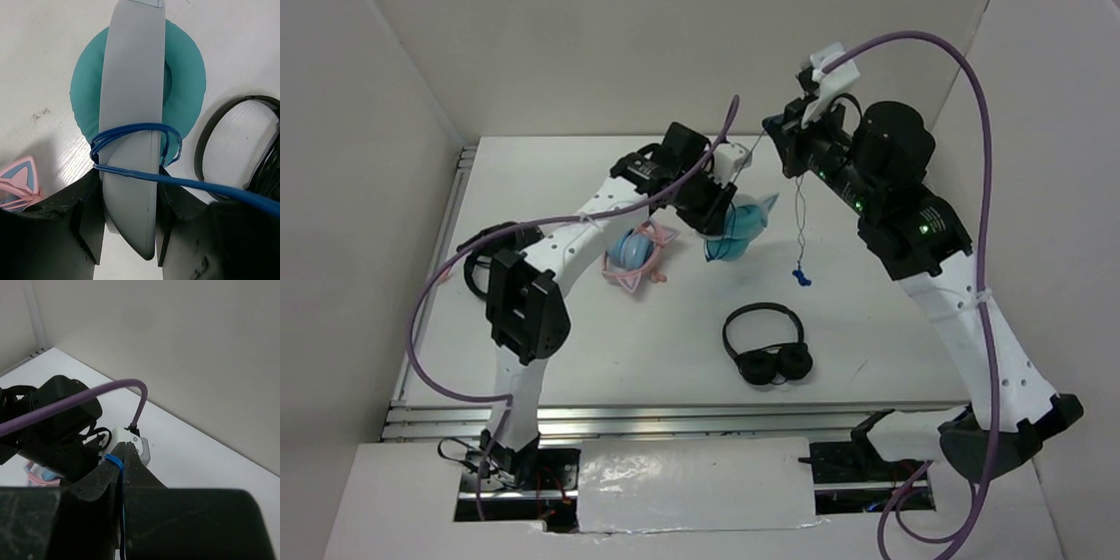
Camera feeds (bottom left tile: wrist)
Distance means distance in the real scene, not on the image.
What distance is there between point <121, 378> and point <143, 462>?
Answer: It comes to 57.4 cm.
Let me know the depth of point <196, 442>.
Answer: Estimated at 73.7 cm.
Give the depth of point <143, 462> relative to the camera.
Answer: Point <143, 462> sits about 29.7 cm away.
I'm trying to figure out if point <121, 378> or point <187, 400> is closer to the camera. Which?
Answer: Point <187, 400> is closer to the camera.
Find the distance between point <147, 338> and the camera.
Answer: About 65.3 cm from the camera.
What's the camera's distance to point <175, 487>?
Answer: It's about 63.5 cm away.
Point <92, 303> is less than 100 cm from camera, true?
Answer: Yep.
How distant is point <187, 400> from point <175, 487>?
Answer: Around 26.6 cm.
